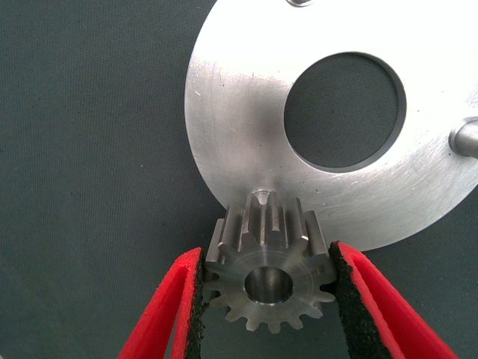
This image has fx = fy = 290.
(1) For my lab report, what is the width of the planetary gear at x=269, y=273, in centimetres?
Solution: About 3.8 cm
